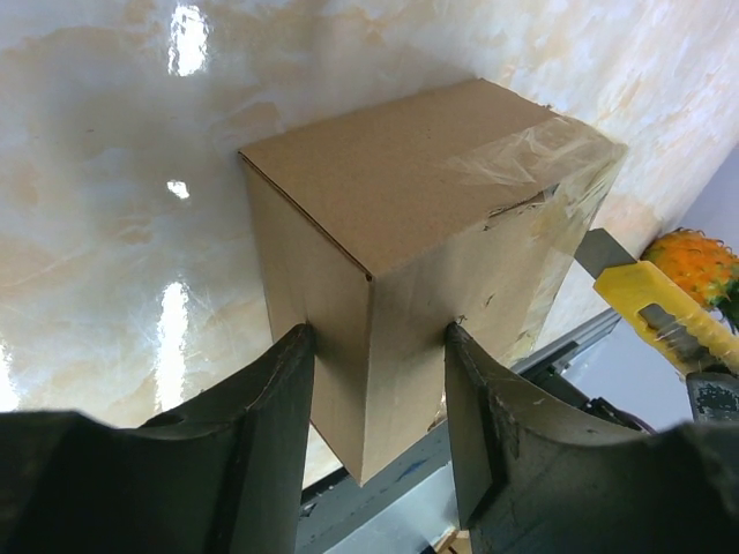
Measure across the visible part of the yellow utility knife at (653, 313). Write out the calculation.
Real size ≈ 2.2 cm
Edge pixels: (637, 333), (678, 286)
Size in pixels = √((678 − 637)² + (333 − 286)²) = 62 px
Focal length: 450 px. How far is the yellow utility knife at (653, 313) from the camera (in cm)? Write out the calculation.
Distance from the camera = focal length × real size ÷ size in pixels = 450 × 2.2 ÷ 62 = 16.0 cm
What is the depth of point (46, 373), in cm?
12.5
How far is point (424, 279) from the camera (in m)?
0.107
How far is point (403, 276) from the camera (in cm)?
10.0
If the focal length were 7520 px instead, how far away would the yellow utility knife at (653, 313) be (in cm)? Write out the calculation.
Distance from the camera = focal length × real size ÷ size in pixels = 7520 × 2.2 ÷ 62 = 266.8 cm
